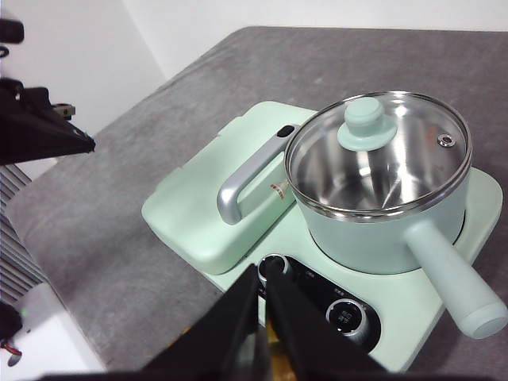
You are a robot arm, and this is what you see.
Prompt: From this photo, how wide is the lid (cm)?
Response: Approximately 9.9 centimeters.

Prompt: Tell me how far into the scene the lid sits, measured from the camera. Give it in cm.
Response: Approximately 29.3 centimeters.

